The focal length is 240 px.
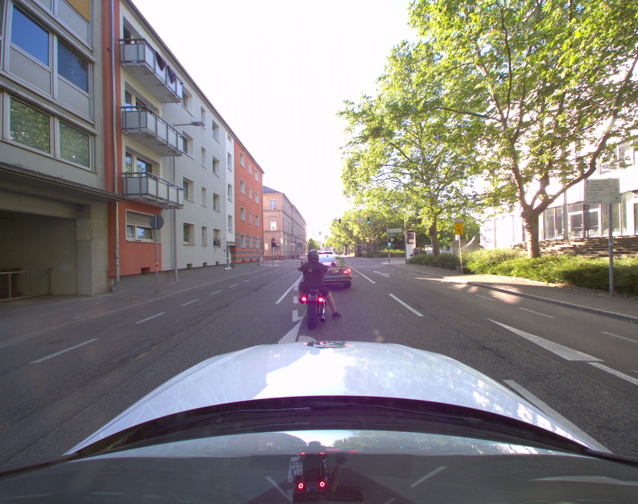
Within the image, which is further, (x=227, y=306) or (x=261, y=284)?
(x=261, y=284)

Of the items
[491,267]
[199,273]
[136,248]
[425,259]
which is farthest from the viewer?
[425,259]

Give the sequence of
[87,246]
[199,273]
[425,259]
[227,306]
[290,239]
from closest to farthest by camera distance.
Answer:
1. [227,306]
2. [87,246]
3. [199,273]
4. [425,259]
5. [290,239]

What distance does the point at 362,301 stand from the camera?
7243 mm

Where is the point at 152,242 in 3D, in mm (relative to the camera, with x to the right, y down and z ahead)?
(-8406, -407, 11715)

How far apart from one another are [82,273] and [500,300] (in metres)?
14.5

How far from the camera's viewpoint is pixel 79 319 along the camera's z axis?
6232 mm

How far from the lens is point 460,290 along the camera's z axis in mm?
9449

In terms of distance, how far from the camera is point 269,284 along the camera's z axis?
474 inches

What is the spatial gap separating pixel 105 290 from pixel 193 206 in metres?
7.42

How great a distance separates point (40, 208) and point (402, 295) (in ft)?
40.2

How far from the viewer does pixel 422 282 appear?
1182 cm

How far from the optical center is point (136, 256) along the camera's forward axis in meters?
10.6

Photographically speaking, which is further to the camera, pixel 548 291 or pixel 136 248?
pixel 136 248

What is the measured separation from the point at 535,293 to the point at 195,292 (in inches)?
508

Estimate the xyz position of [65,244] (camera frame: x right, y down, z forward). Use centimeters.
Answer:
(-980, -23, 907)

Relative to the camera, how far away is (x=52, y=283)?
29.5ft

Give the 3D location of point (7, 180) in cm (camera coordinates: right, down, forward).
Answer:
(-853, -186, 646)

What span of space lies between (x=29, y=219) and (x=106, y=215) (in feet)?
8.68

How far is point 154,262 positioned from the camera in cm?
1175

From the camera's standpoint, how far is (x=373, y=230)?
60038 millimetres

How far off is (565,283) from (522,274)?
1.87 meters
